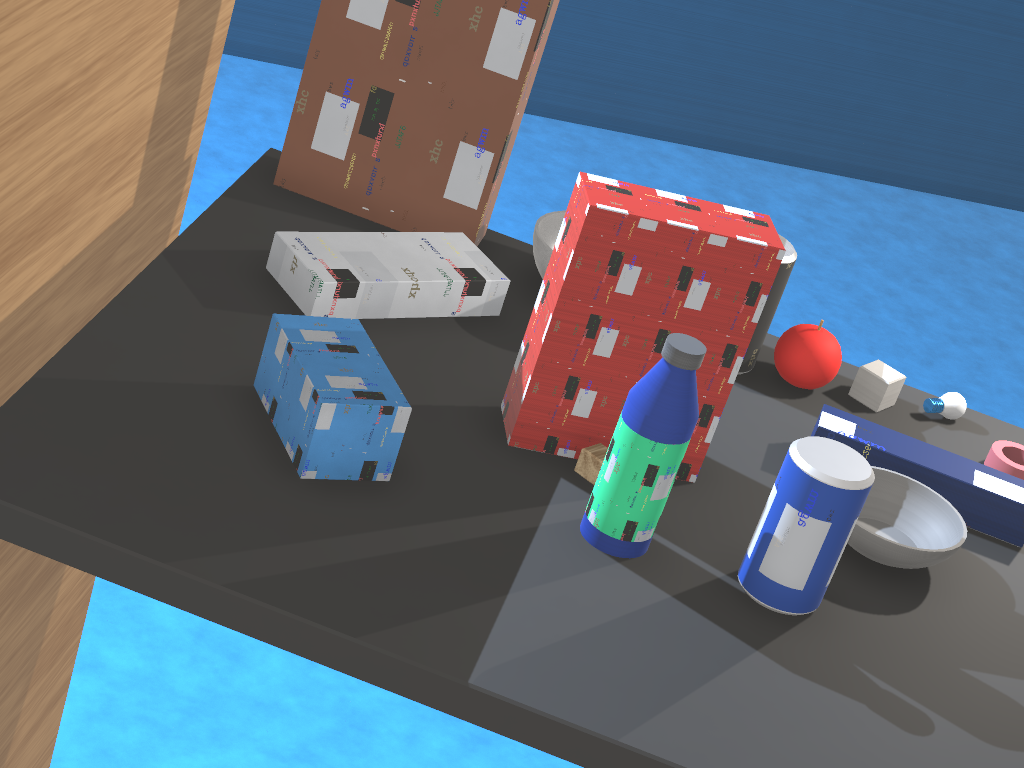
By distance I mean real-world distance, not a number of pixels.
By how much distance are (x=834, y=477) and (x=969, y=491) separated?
0.948 ft

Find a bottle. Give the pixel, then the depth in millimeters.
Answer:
(645, 452), 1555 millimeters

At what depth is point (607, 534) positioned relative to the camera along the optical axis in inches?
62.62

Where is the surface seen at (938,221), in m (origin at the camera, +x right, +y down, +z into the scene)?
(1.030, -0.393, 5.177)

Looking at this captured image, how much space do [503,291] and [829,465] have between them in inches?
16.62

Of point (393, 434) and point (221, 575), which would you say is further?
point (393, 434)

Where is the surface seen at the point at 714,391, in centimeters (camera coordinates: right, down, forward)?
(15.9, 0.6, 168.7)

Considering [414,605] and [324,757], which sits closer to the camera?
[414,605]

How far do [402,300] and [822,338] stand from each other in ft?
1.255

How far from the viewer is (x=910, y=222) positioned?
5.115 m

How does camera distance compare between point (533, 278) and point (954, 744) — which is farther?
point (533, 278)

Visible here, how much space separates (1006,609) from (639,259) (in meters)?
0.410

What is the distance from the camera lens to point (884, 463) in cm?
179.4

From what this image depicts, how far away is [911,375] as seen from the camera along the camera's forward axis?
4.357 m

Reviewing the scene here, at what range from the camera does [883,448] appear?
1793 millimetres

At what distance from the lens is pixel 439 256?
1.870m

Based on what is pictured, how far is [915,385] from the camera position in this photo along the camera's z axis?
432.0cm

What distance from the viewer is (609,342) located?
1.655 m
